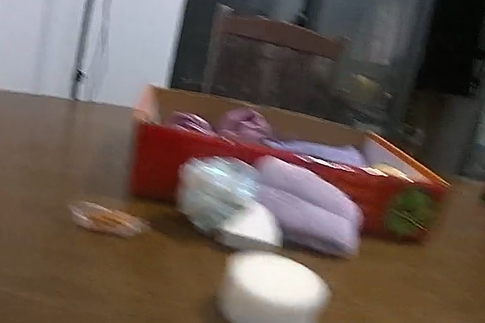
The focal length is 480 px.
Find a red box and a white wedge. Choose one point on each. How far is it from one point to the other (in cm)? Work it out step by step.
Red box: at (157, 167), depth ~ 41.9 cm
White wedge: at (253, 231), depth ~ 37.4 cm
Gap across the image ~ 9.8 cm
Depth gap = 41.9 - 37.4 = 4.5 cm
Distance = sqrt(gap across the image**2 + depth gap**2) = sqrt(9.8**2 + 4.5**2) = 10.8 cm
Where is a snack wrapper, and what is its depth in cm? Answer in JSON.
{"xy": [106, 218], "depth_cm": 36.4}
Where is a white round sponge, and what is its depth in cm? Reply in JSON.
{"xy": [273, 307], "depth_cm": 27.0}
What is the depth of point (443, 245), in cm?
49.7
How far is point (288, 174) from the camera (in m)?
0.40
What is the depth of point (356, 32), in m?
2.13
